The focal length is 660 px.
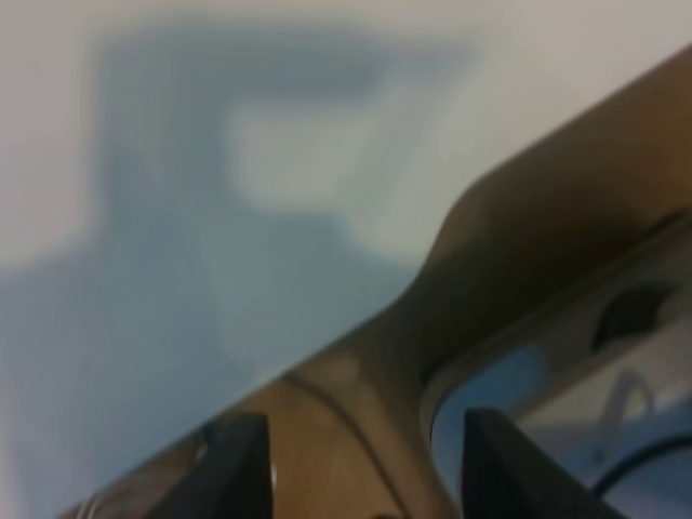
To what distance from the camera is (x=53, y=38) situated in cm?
27.2

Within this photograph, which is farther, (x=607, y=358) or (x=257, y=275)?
(x=607, y=358)

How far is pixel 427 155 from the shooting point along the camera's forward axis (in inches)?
10.87

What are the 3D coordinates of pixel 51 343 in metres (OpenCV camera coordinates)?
(-0.125, 0.037, 0.282)

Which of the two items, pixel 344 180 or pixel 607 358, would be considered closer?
pixel 344 180

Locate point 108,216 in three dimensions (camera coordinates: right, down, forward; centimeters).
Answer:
(-9.9, -1.7, 27.9)

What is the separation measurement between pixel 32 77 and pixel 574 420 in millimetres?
428

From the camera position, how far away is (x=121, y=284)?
281mm

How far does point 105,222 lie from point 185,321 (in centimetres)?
5.4

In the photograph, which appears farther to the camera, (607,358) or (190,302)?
(607,358)

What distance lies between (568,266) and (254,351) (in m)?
0.657

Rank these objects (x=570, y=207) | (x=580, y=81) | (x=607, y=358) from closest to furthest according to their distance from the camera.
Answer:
(x=580, y=81) → (x=607, y=358) → (x=570, y=207)

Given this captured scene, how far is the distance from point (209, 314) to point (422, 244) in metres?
0.096

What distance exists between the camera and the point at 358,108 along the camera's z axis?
0.275m

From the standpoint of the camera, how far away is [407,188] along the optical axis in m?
0.277

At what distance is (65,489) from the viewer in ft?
0.941

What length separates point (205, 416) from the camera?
0.284 metres

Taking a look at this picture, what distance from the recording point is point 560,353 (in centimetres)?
72.0

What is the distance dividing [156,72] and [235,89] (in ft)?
0.108

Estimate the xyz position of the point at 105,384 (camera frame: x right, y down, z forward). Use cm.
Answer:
(-10.2, 5.5, 28.4)

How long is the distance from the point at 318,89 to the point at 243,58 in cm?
3.3

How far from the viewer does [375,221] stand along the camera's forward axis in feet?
0.913

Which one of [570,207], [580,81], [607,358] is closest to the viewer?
[580,81]
